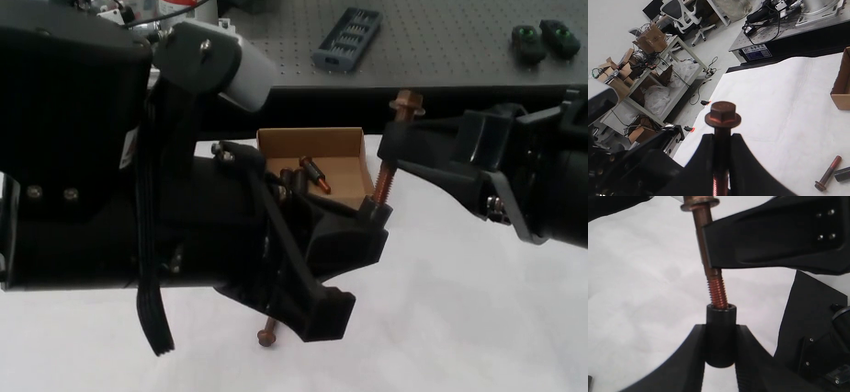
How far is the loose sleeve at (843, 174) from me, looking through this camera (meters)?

0.35 m.

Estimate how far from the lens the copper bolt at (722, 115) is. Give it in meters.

0.10 m.

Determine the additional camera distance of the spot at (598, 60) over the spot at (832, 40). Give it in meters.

3.02 m.

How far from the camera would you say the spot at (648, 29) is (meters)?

2.50 m.

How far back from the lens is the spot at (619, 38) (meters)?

3.98 m.

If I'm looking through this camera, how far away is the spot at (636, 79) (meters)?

2.29 m.

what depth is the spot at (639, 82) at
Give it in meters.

2.23 m.

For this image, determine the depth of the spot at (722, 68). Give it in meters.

2.80 m.

